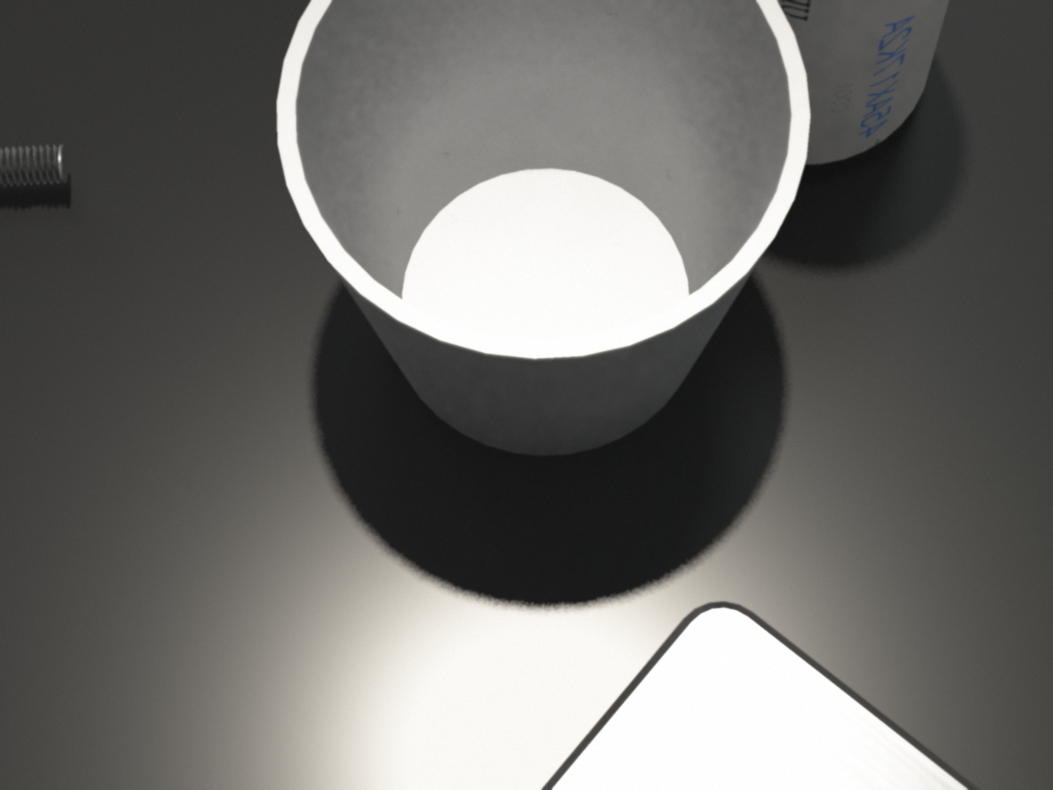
<question>Camera distance of pixel x=718, y=63? Answer in a sentence.</question>
<answer>It's roughly 18.7 inches from the lens.</answer>
<question>What's the depth to the cup near x=543, y=192? Tell me briefly.</question>
<answer>Roughly 20.9 inches from the viewpoint.</answer>
<question>What is the direct line distance between pixel x=718, y=63 and the cup near x=543, y=192? Answer in a sentence.</question>
<answer>My estimate is 2.6 inches.</answer>
<question>Judging from the image, how far is pixel x=919, y=750 from pixel x=569, y=192? Tell me briefly.</question>
<answer>About 5.1 inches.</answer>
<question>At what distance from the camera does pixel x=919, y=750 appear? Tell me briefly.</question>
<answer>Looks like 19.0 inches.</answer>
